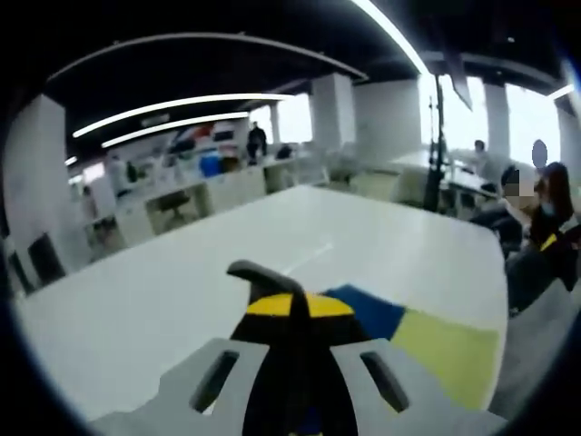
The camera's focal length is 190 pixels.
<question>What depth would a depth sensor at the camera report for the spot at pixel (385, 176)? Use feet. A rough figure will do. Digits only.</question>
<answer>14</answer>
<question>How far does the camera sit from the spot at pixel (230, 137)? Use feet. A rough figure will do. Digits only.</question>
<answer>15</answer>
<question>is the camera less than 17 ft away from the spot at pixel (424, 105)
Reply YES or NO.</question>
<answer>YES.</answer>
